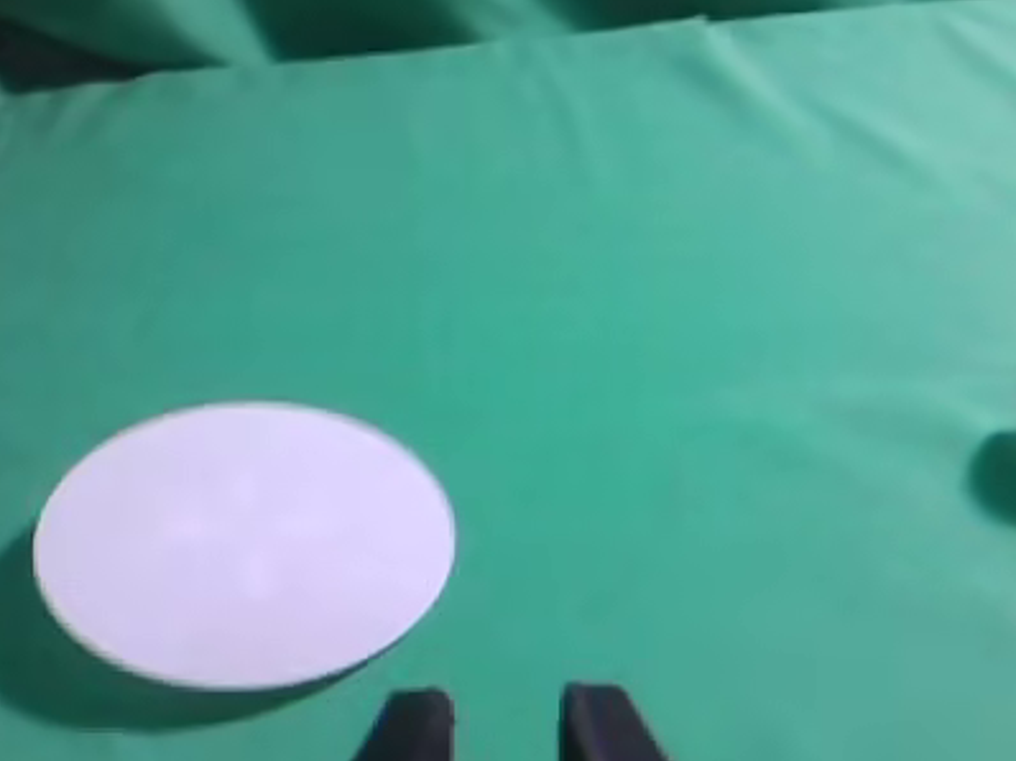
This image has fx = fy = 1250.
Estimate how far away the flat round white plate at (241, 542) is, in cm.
35.0
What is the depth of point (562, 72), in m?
0.65
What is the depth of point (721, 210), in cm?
52.1
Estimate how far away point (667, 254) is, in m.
0.49
